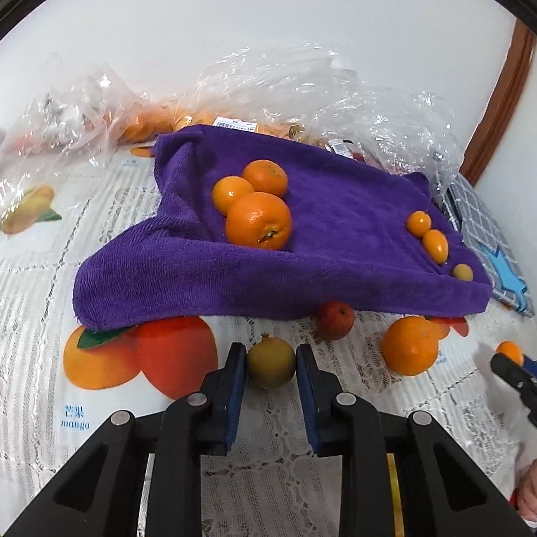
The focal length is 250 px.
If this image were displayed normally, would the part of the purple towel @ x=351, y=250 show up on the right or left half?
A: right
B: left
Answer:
A
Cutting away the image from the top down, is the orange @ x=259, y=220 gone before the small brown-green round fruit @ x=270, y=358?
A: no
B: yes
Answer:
B
